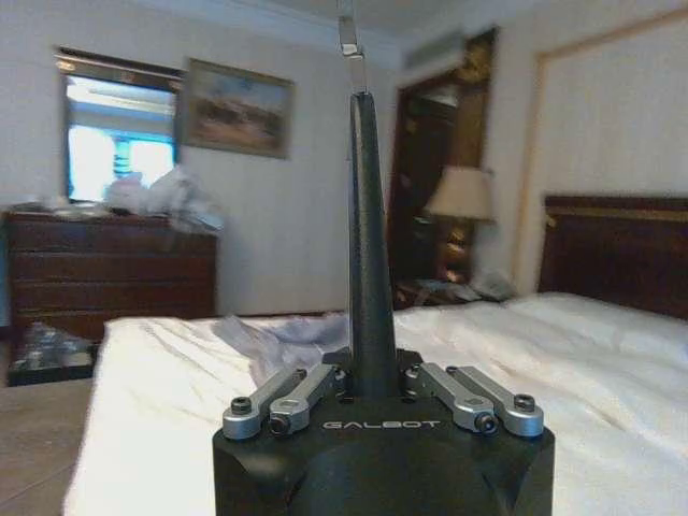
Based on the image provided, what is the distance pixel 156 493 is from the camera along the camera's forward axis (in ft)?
1.986

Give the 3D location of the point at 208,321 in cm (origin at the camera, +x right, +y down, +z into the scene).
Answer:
(-47.4, 20.1, 144.6)

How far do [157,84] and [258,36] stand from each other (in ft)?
2.824

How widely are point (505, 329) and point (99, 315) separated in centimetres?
233.9

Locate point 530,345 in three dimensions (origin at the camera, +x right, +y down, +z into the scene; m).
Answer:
(0.570, 0.256, 1.315)

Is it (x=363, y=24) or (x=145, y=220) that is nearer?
(x=145, y=220)

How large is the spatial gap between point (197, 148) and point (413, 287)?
190.4cm

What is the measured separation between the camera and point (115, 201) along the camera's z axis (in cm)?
268.5

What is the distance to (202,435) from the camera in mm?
767

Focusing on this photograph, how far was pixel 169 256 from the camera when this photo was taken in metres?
2.707

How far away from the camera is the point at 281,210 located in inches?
138.71

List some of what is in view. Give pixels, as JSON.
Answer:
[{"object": "clothes hanger", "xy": [372, 269]}]

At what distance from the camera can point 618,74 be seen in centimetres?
205.0

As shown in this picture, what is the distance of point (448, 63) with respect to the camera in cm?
317.6

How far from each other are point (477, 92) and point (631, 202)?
4.400 ft

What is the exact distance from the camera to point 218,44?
10.212 ft

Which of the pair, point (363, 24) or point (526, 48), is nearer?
point (526, 48)

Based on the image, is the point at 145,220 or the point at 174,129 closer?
the point at 145,220
